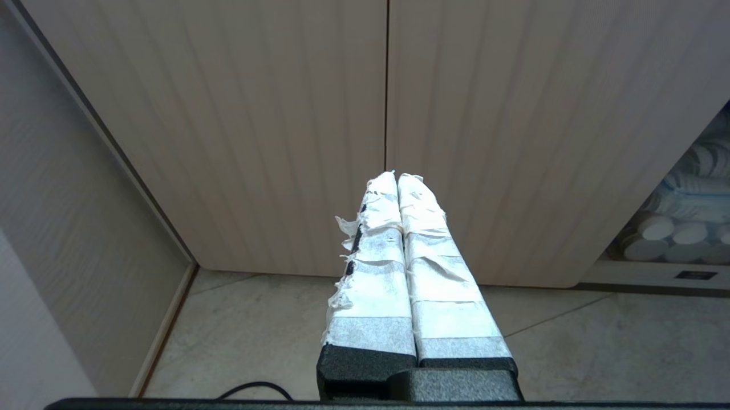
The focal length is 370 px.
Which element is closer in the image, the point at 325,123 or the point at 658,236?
the point at 325,123

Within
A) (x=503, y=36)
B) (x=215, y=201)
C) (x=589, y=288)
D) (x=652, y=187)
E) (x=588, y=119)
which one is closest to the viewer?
(x=503, y=36)

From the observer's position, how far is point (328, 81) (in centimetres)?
48.2

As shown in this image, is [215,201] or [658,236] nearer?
[215,201]

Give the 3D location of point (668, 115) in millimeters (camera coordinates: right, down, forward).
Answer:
(392, -123, 477)

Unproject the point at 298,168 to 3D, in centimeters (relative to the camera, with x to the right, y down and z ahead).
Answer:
(-10.8, -6.8, 60.8)

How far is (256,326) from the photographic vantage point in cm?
84.8

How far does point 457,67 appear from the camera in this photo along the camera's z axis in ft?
1.487

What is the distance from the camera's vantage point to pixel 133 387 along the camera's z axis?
73.2 cm

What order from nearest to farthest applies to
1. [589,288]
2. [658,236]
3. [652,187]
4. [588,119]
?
[588,119] → [652,187] → [658,236] → [589,288]

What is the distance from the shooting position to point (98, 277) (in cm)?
63.8

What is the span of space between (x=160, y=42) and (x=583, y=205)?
669 millimetres

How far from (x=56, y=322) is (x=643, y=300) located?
3.777 feet

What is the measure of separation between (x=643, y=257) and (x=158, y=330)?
3.500 feet

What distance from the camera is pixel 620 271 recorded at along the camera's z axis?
0.812 metres

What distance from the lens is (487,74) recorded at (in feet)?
1.502

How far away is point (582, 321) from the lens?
2.721 ft

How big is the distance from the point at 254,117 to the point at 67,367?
0.494m

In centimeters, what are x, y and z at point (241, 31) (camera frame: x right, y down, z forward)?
(-14.6, -21.2, 44.0)

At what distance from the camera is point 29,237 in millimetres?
515

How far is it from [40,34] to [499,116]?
2.044 ft

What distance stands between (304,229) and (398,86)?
14.25 inches

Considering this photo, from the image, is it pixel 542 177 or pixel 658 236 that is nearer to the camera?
pixel 542 177
